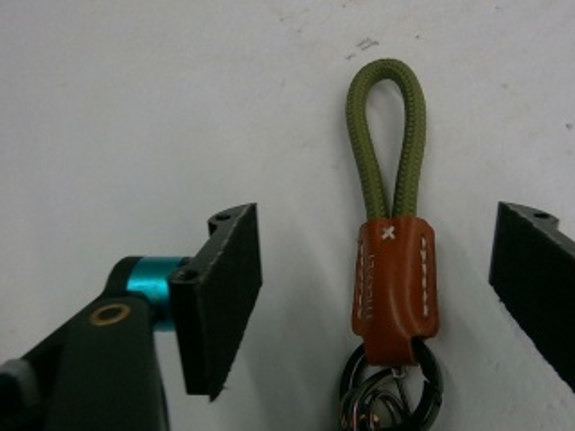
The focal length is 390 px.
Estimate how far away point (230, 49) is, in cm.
16.5
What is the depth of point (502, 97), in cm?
14.3
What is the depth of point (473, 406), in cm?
10.1
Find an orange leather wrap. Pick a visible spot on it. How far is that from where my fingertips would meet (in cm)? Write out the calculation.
Where the fingertips would meet: pixel (366, 237), depth: about 11.2 cm
Orange leather wrap: pixel (396, 309), depth: about 10.0 cm
Ahead = object depth - fingertip depth = 10.0 - 11.2 = -1.2 cm
Right of the fingertips: about 0.7 cm
Down from the fingertips: about 1.8 cm
Straight-line distance = sqrt(ahead^2 + right^2 + down^2) = sqrt((-1.2)^2 + 0.7^2 + 1.8^2) = 2.3 cm
